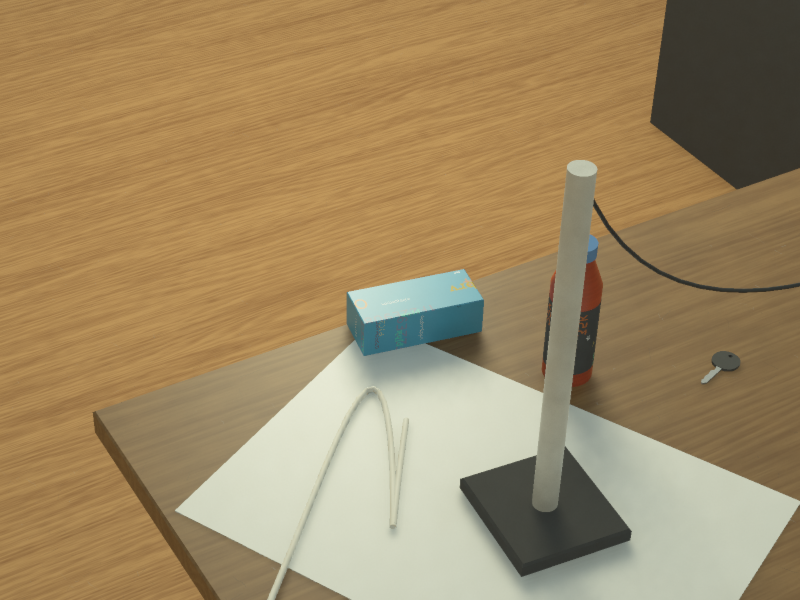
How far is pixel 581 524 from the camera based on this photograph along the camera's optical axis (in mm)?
1416

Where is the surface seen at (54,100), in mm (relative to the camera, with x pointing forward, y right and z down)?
(3625, -742, -428)

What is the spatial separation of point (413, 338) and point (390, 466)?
0.173 m

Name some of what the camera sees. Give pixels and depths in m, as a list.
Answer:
- box (414, 312): 1.595 m

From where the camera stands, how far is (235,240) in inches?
127.60

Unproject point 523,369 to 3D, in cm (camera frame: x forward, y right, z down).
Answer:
(159.7, 11.7, 6.6)

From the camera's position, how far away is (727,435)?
1532 mm

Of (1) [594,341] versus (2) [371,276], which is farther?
(2) [371,276]

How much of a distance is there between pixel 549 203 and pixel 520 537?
2014 mm

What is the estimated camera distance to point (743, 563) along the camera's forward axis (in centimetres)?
140.6

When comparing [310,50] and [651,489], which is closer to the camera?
[651,489]

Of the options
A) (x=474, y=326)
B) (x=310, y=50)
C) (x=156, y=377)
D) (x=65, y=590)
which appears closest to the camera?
(x=474, y=326)

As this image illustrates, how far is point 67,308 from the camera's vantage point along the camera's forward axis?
120.57 inches

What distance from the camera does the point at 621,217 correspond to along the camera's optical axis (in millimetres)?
3336

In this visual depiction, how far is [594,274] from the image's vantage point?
4.966 feet

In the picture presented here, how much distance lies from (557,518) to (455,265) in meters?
1.794

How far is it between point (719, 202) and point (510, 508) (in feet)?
1.802

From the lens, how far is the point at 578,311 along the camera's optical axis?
129.8cm
